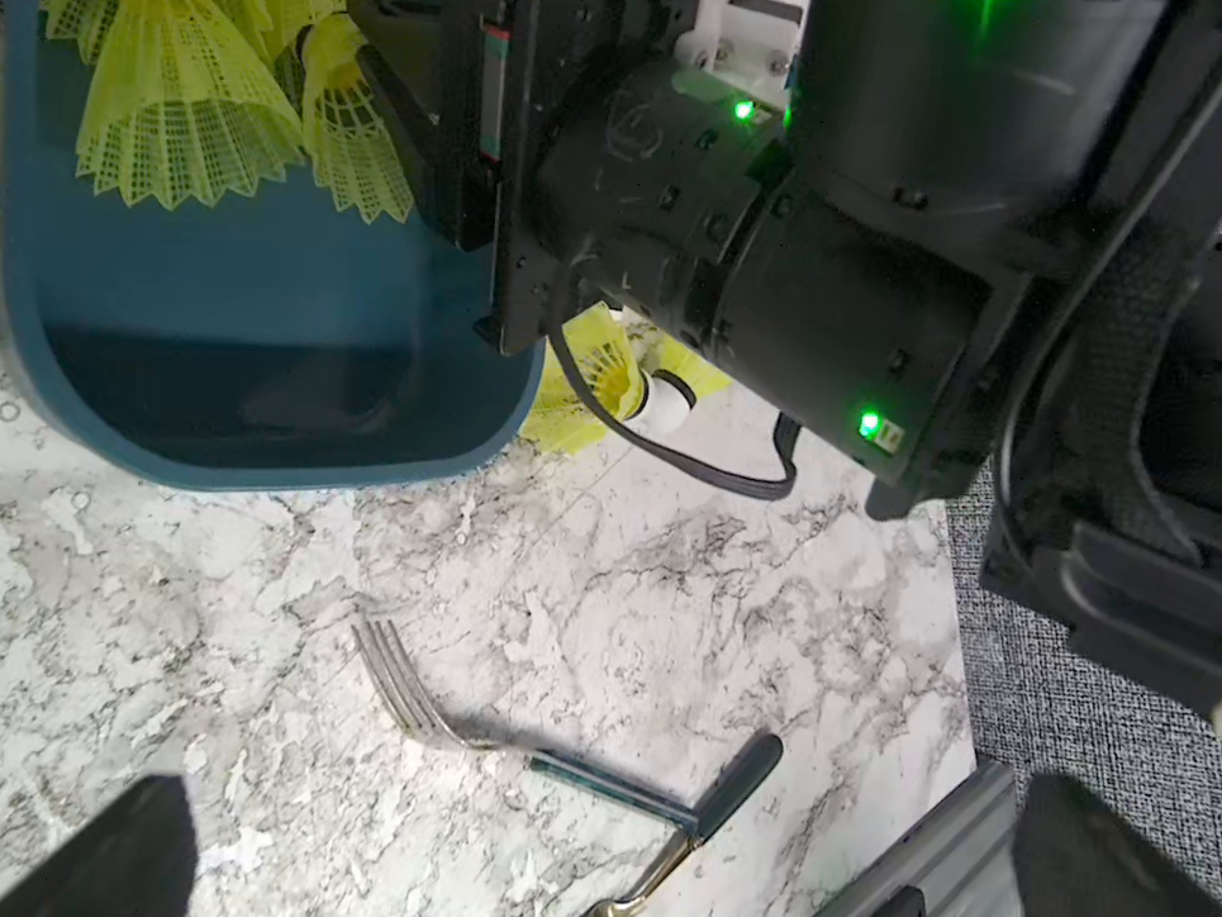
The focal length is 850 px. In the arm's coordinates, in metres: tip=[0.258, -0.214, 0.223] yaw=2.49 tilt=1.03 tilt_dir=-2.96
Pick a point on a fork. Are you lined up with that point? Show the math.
Fork: pixel (390, 669)
Spot straight below the gripper: (17, 652)
Gap right in the picture ≈ 0.115 m
Gap up in the picture ≈ -0.015 m
Picture right, in the arm's axes = (cos(yaw), sin(yaw)) = (cos(2.49), sin(2.49)) = (-0.795, 0.606)
Picture up, in the arm's axes = (-sin(yaw), cos(yaw)) = (-0.606, -0.795)
Move = gap right · picture right + gap up · picture up = 0.115 · (-0.795, 0.606) + (-0.015) · (-0.606, -0.795) = (-0.082, 0.082) m
Goal = tip + move = (0.258, -0.214) + (-0.082, 0.082) = (0.176, -0.132) m
Length of the move = √((-0.082)² + 0.082²) = 0.116 m
Lined up (within 0.02 m)? 0.116 ≥ 0.02, so no
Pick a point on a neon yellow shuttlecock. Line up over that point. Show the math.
Neon yellow shuttlecock: pixel (188, 114)
Spot straight below the gripper: (17, 652)
Gap right in the picture ≈ 0.013 m
Gap up in the picture ≈ 0.138 m
Picture right, in the arm's axes = (cos(yaw), sin(yaw)) = (cos(2.49), sin(2.49)) = (-0.795, 0.606)
Picture up, in the arm's axes = (-sin(yaw), cos(yaw)) = (-0.606, -0.795)
Move = gap right · picture right + gap up · picture up = 0.013 · (-0.795, 0.606) + 0.138 · (-0.606, -0.795) = (-0.094, -0.102) m
Goal = tip + move = (0.258, -0.214) + (-0.094, -0.102) = (0.164, -0.316) m
Length of the move = √((-0.094)² + (-0.102)²) = 0.139 m
Lined up to begin with (within 0.02 m)? 0.139 ≥ 0.02, so no
